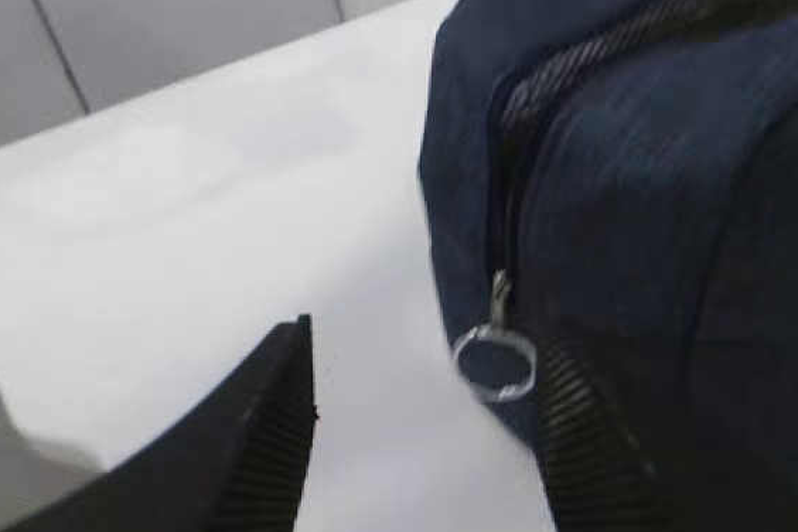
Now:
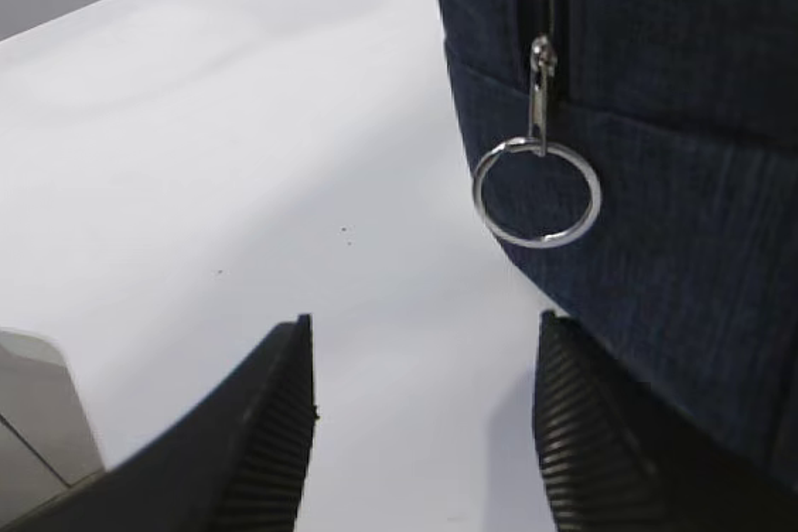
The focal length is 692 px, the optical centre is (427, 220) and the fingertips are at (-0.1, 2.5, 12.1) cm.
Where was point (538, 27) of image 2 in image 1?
[498, 263]
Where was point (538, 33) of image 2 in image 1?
[498, 267]
